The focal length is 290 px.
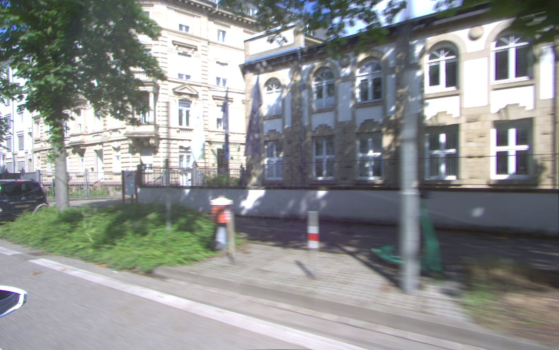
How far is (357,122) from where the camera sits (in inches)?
560

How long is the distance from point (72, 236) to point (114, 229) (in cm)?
138

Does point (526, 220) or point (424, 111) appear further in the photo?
point (424, 111)

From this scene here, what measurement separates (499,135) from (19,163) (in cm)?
4782

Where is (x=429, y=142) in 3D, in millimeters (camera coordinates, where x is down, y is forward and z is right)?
(-1666, 13151, 6889)

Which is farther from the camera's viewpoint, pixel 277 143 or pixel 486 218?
pixel 277 143

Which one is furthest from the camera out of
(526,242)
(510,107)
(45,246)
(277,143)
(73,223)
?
(277,143)

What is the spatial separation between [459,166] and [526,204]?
6.34 meters

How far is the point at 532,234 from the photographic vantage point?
246 inches

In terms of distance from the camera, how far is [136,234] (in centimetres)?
590

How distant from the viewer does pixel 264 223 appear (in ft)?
28.8

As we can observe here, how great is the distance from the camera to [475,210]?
22.2ft

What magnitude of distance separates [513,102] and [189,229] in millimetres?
12840

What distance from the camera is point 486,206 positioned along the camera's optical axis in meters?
6.67

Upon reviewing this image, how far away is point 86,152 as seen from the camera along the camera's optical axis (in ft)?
89.6

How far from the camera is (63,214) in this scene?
27.0 feet

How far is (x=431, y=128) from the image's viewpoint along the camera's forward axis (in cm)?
1278

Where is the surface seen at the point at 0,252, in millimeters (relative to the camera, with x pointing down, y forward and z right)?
(1582, 6516, -6366)

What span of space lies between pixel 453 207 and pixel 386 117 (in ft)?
24.4

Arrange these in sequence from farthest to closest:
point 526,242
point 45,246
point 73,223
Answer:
point 73,223 > point 45,246 > point 526,242

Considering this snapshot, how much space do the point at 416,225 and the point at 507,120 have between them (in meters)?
11.1

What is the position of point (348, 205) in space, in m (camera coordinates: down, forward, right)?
(0.71, 8.31, 2.01)

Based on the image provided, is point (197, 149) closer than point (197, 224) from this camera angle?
No
